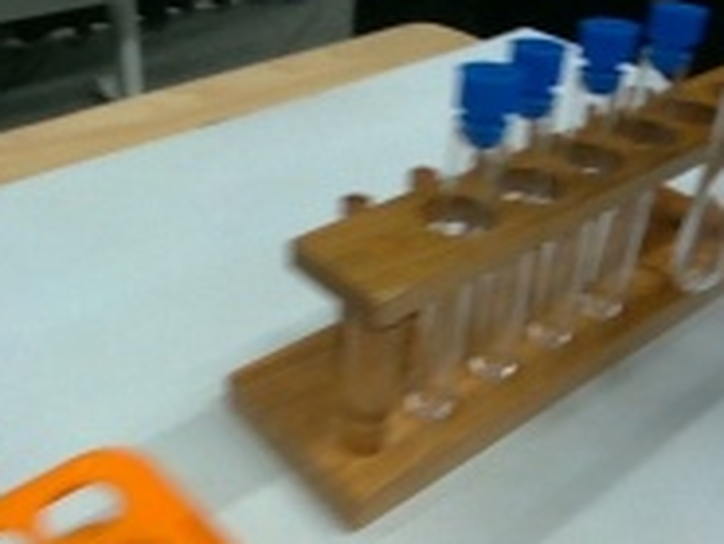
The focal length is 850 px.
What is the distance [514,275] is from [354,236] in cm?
6.5

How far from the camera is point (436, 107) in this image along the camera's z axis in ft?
1.658

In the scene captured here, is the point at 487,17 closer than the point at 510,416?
No

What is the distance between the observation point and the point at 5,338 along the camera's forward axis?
31.3 cm

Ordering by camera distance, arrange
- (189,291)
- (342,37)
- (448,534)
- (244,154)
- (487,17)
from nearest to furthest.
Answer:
(448,534), (189,291), (244,154), (487,17), (342,37)

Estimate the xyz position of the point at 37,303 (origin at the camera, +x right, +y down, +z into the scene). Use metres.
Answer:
(-0.130, 0.012, 0.330)

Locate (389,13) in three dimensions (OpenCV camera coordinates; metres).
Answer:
(0.047, -0.474, 1.560)

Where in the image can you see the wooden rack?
(534, 322)

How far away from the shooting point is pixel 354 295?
0.211 m

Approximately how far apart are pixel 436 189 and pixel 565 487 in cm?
10.4

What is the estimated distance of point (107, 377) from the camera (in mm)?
299

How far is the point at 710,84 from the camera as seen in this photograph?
0.329 metres

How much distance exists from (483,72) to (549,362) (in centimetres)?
12.0

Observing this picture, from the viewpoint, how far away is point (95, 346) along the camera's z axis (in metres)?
0.313

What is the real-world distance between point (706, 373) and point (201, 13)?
2391 mm

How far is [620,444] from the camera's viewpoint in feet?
0.954

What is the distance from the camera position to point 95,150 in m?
0.482

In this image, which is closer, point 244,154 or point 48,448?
point 48,448
